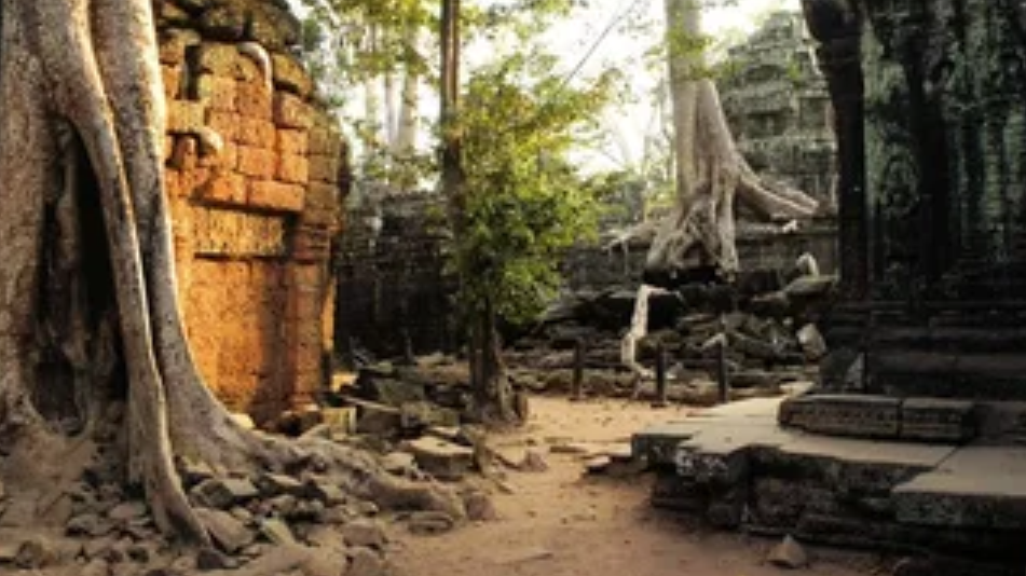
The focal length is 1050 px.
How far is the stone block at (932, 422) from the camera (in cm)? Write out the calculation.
Opposite edges: (899, 417), (975, 422)
Real span ≈ 36.8 cm
Span in pixels = √((975 - 899)² + (422 - 417)²) = 76 px
Distance from the camera = focal length · real span / span in pixels = 1050 · 36.8 / 76 = 508.4 cm
